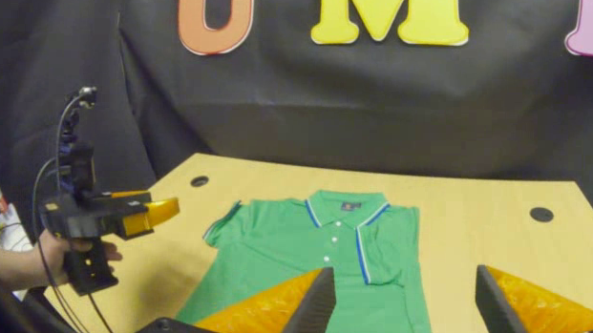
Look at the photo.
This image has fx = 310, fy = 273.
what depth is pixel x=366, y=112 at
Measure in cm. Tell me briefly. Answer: Looking through the camera, pixel x=366, y=112 is about 69.8cm away.
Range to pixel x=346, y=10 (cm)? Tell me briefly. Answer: Pixel x=346, y=10 lies at roughly 59.9cm from the camera.
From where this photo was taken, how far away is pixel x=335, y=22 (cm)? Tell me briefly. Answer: Measured from the camera, pixel x=335, y=22 is 62.3cm away.
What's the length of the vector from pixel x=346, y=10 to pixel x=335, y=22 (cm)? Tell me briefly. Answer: Measured point to point, pixel x=346, y=10 and pixel x=335, y=22 are 3.9cm apart.
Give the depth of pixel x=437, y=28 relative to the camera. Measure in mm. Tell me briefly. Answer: The range from the camera to pixel x=437, y=28 is 527mm.
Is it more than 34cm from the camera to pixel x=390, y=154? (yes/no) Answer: Yes
